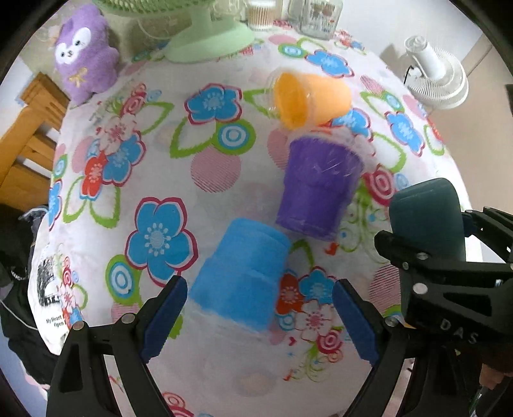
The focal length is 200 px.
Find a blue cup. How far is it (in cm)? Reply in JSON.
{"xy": [240, 273], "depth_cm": 12.4}
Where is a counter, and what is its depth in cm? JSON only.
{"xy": [224, 179], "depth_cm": 19.6}
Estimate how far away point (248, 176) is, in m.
0.197
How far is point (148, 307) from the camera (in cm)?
7.8
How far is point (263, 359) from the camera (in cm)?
16.4
